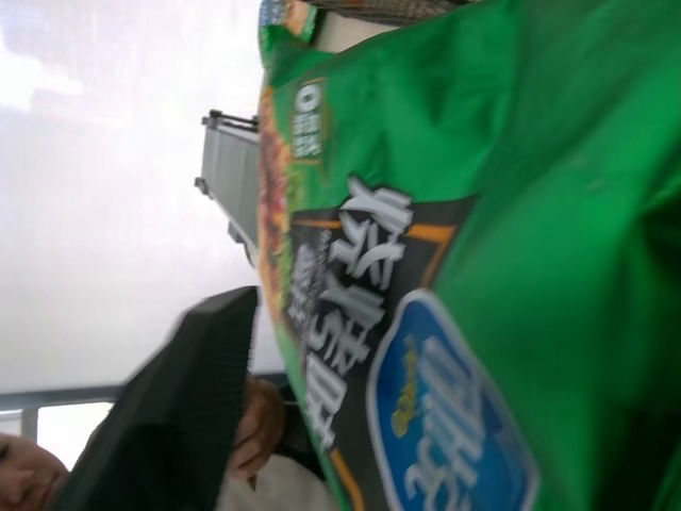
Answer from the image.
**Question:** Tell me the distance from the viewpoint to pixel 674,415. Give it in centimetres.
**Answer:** Maybe 6.0 centimetres.

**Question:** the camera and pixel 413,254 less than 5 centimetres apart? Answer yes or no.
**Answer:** No

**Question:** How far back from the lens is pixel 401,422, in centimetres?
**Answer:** Estimated at 8.2 centimetres.

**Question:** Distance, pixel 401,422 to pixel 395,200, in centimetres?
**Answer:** Somewhere around 4.4 centimetres.

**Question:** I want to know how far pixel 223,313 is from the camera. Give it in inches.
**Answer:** Estimated at 3.2 inches.

